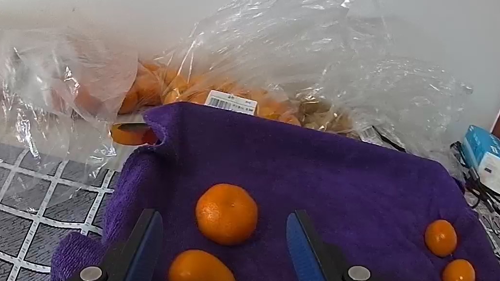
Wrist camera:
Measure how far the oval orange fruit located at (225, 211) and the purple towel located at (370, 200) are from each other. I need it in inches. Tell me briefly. Just about 6.6 inches.
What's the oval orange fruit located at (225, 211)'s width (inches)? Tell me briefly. Maybe 1.6 inches.
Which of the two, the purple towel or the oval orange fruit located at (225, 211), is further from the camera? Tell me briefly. That's the purple towel.
